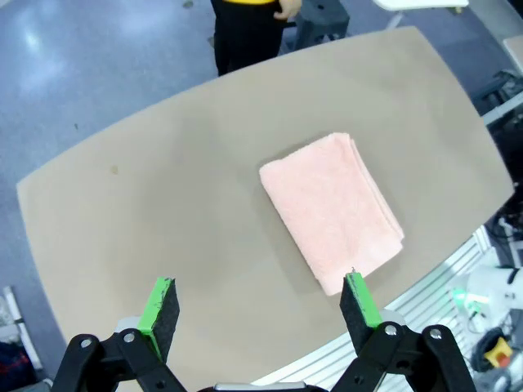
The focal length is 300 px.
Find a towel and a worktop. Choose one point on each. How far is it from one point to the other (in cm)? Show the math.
Towel: pixel (331, 212), depth: about 51.8 cm
Worktop: pixel (148, 221), depth: about 54.1 cm
Gap across the image: about 34.2 cm
Depth gap = 54.1 - 51.8 = 2.3 cm
Distance = sqrt(gap across the image^2 + depth gap^2) = sqrt(34.2^2 + 2.3^2) = 34.3 cm
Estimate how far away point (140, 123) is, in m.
0.58
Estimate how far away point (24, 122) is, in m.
1.42
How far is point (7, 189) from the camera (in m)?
1.33
